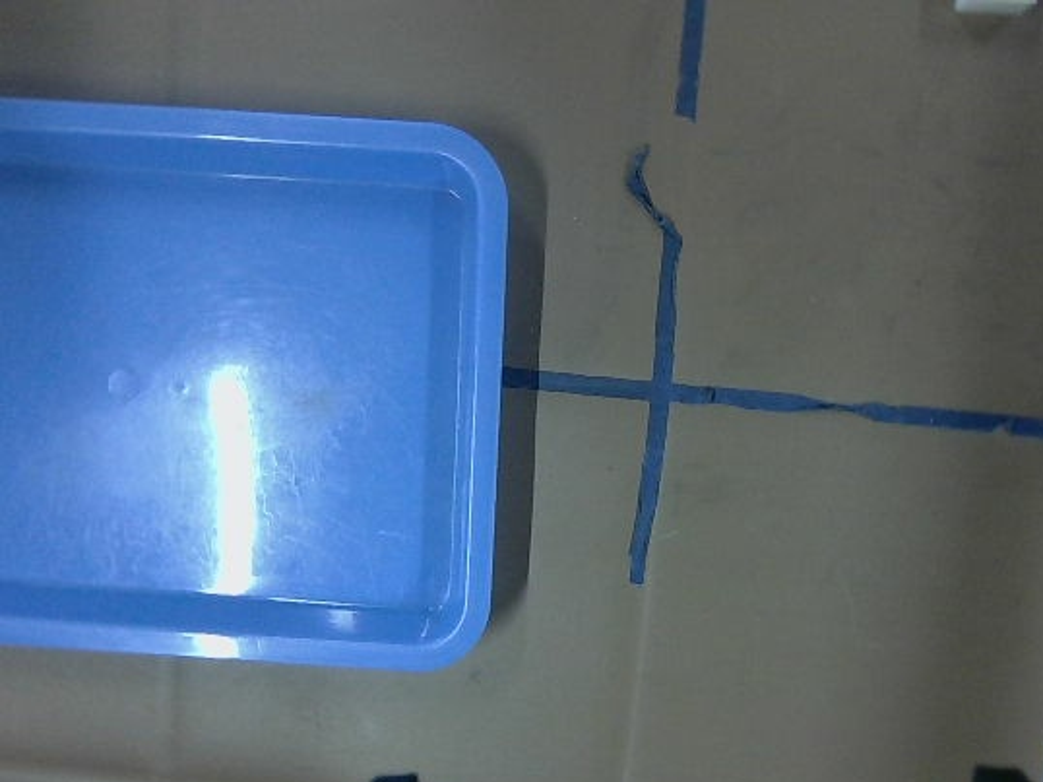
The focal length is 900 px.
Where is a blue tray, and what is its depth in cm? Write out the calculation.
Position in the image: (252, 319)
Endpoints: (230, 656), (256, 113)
Size in the image = √((256 - 230)² + (656 - 113)²) = 544 px
True size ≈ 26.3 cm
Distance from the camera = focal length × true size / size in the image = 900 × 26.3 / 544 = 43.5 cm
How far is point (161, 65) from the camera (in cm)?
44.4
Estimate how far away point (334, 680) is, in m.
0.488
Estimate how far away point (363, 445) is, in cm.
46.9
